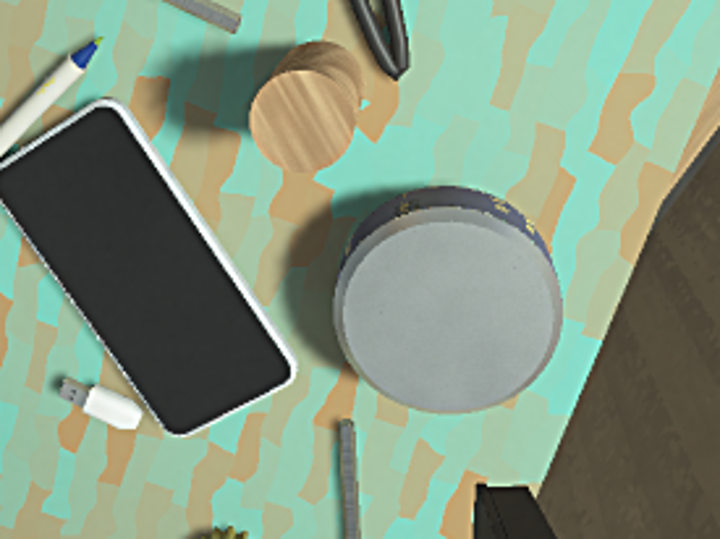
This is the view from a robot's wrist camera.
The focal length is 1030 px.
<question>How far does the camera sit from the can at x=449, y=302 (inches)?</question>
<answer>15.3 in.</answer>
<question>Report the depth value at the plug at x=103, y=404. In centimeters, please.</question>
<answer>44.2 cm.</answer>
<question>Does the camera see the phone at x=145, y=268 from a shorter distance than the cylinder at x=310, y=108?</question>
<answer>No.</answer>
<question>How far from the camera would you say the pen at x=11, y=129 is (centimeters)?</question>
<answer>39.9 cm.</answer>
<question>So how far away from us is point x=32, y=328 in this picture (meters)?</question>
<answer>0.442 m.</answer>
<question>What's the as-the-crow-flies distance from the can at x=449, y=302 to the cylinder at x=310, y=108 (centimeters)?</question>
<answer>9.5 cm.</answer>
